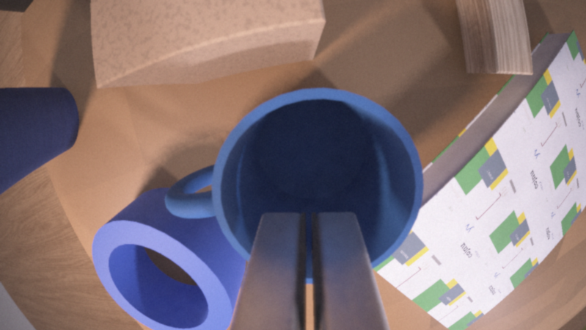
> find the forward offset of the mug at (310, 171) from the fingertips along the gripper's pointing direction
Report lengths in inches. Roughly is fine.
3 inches
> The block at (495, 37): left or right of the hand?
Right
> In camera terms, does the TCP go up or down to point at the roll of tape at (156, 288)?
Down
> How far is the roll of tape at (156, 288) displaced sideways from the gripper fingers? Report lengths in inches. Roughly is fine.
5 inches to the left
